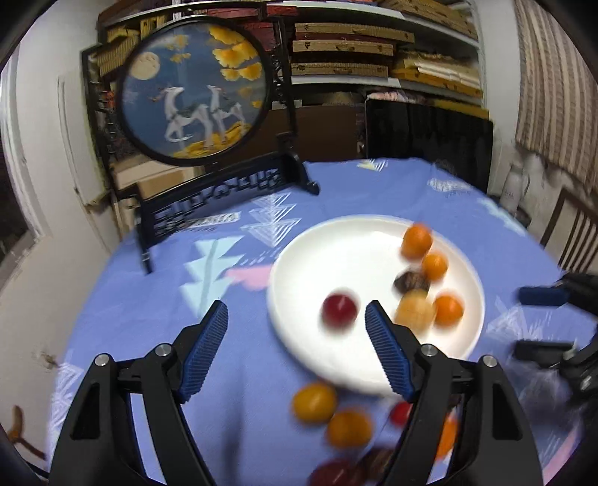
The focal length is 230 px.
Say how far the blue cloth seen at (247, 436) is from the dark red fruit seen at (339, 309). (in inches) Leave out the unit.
5.8
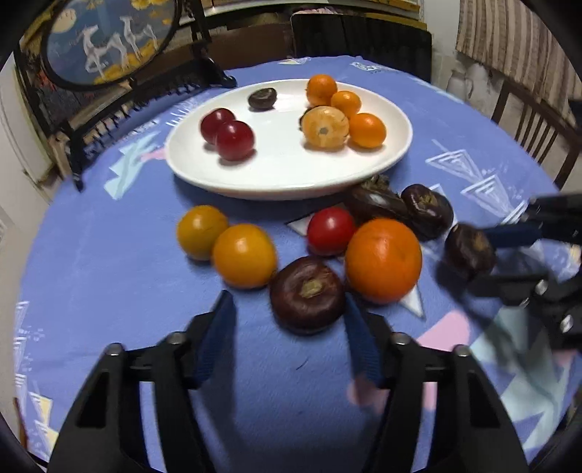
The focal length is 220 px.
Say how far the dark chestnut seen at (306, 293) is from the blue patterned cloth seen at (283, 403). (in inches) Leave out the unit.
2.4
